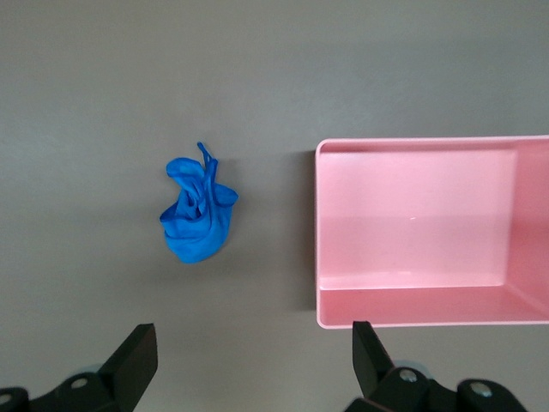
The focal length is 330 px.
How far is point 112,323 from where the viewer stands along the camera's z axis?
1.741ft

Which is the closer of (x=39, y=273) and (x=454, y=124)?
(x=454, y=124)

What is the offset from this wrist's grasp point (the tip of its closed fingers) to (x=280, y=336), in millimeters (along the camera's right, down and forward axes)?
(17, 148, 370)

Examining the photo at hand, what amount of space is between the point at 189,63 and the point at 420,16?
33.1 cm

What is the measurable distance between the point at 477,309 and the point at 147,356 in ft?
1.542

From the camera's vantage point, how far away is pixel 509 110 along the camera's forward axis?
0.478 meters

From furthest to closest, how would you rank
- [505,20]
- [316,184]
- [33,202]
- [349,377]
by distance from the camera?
[349,377], [33,202], [505,20], [316,184]

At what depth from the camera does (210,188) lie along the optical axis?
0.459 metres

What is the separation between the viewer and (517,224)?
49.1 cm

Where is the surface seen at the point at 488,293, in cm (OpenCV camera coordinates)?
(32.4, 13.1, 50.3)

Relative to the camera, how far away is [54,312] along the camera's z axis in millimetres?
527

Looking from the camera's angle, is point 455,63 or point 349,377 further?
point 349,377

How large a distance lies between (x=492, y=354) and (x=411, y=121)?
40.3 centimetres

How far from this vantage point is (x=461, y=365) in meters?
0.543

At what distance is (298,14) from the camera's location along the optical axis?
1.503ft

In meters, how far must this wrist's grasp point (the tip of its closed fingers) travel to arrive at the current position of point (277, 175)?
0.348

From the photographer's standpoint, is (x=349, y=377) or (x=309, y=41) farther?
(x=349, y=377)

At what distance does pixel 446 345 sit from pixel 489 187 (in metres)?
0.262

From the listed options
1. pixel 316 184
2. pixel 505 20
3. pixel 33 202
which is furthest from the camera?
pixel 33 202

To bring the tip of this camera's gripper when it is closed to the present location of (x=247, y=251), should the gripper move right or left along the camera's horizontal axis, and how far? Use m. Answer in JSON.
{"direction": "left", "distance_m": 0.034}

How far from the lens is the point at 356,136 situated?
484mm

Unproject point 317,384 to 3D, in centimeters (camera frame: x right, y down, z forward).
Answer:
(6.9, 29.5, 54.8)

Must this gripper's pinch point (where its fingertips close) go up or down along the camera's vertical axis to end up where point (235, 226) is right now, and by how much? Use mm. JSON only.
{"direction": "up", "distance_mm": 31}

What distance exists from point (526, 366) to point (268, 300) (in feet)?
1.443

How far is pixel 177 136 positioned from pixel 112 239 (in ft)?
0.615

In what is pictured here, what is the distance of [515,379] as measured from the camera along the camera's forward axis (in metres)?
0.547

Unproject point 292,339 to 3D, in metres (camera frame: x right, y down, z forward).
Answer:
(0.027, 0.213, 0.535)
